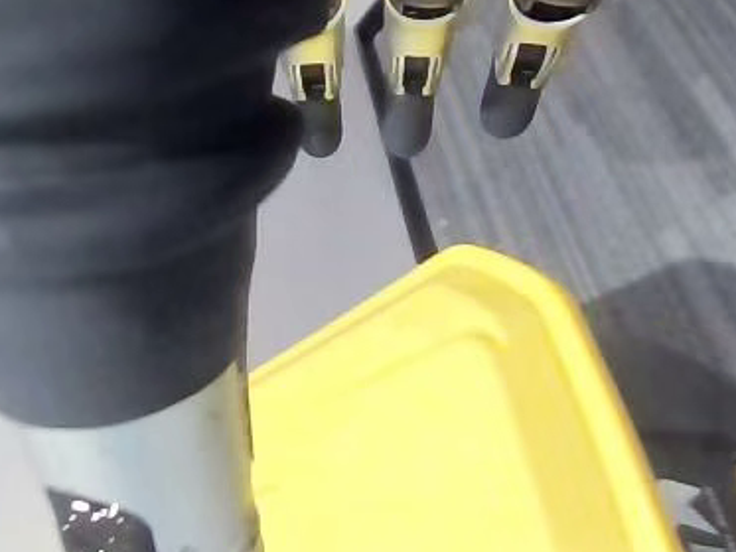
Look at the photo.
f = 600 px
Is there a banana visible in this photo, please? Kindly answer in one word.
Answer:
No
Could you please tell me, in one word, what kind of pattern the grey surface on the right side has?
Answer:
Streaked
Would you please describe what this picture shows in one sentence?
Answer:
A close-up view shows a large yellow object with rounded corners beside a dark and pale cylindrical shape, with three dark-tipped robotic fingers at the top and a grey streaked surface in the background.
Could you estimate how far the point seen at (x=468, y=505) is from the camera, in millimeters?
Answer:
293 millimetres
